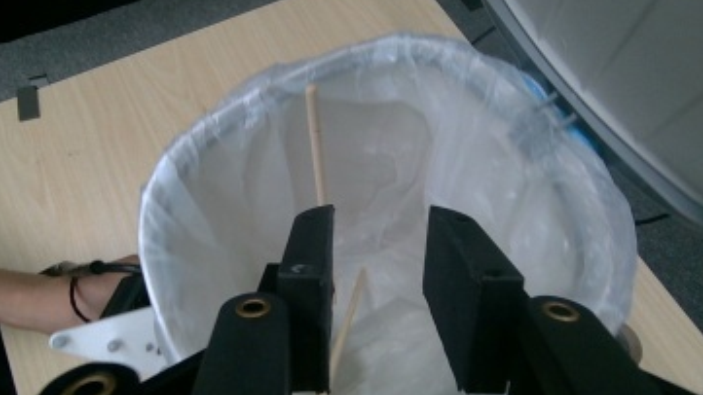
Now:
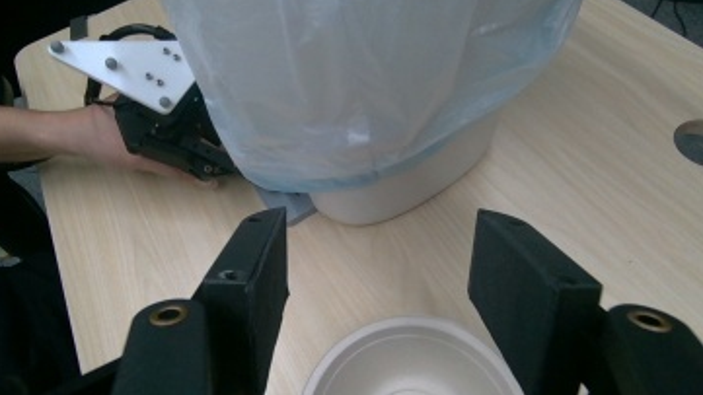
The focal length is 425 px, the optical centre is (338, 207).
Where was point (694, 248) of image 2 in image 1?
out of view
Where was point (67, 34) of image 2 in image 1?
[13, 105]
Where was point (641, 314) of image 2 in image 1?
on the gripper
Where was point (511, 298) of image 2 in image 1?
on the gripper
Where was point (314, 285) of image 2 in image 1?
out of view
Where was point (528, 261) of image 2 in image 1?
on the gripper
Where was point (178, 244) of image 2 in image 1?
out of view
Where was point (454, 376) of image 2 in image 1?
out of view
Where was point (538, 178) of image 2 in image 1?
hidden
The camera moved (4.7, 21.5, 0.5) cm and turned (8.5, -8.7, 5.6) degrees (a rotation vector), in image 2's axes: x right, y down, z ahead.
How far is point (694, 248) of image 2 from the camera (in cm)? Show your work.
Same point in image 1: out of view, so can't triangulate
Depth ≈ 30.1 cm
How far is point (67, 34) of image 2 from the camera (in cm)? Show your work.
Same point in image 1: (13, 105)
Lens distortion: small
Corrected for the turn = (13, 105) rotated by (-8.5, 8.7, -5.6) degrees = (105, 202)
Parallax in y = 202 - 34 = 168 px
Pixels from centre = 202 - 207 = -5 px
Depth = (focal length × move down - pixels from centre × move ahead) / parallax = (425 × 21.5 - (-5) × 0.5) / 168 = (9137.5 - (-2.5)) / 168 = 9140 / 168 = 54.4 cm
